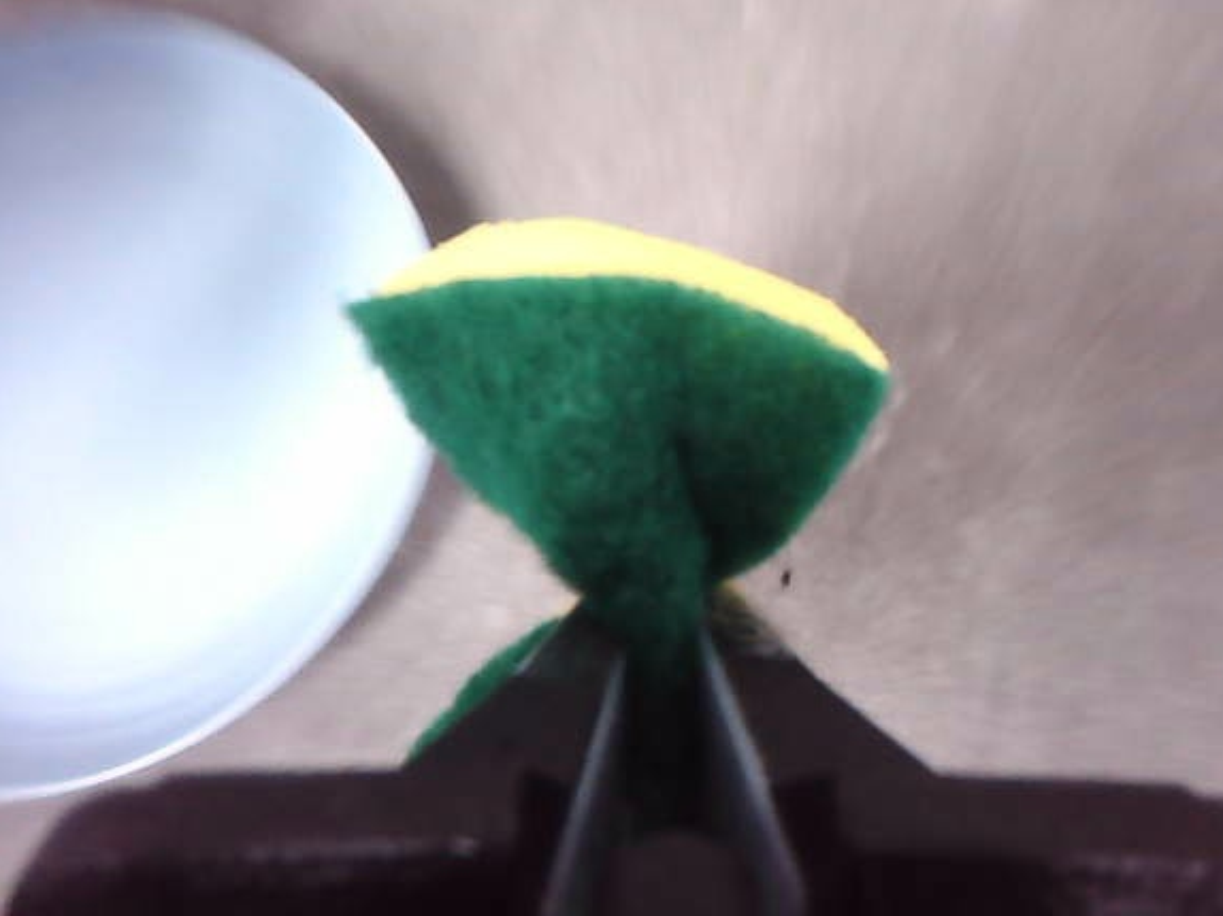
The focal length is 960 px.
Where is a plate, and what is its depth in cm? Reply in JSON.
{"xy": [154, 407], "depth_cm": 26.3}
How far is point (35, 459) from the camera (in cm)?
26.1
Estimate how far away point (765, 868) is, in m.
0.074
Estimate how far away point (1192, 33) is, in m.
0.278
